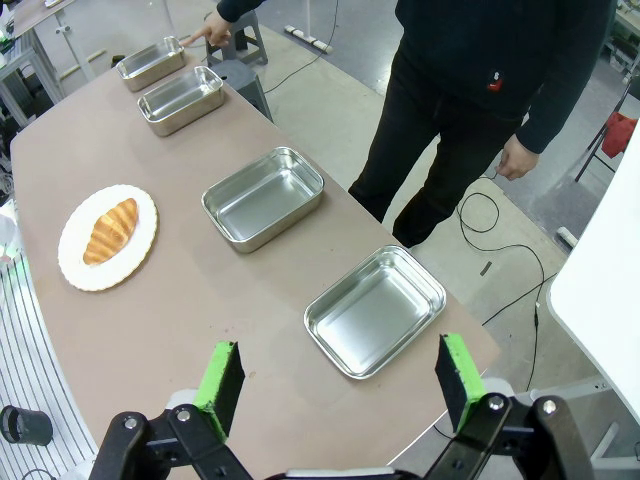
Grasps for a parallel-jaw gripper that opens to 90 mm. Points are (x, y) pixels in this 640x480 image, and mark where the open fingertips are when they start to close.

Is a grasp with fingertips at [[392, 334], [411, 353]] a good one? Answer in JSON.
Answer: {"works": true}

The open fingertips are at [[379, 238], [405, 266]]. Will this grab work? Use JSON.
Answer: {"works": false, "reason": "finger_hits_object"}

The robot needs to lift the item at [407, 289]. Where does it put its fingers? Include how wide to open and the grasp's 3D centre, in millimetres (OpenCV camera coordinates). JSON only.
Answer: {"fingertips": [[346, 262], [370, 296]], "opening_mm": 65, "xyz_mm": [56, 48, 537]}

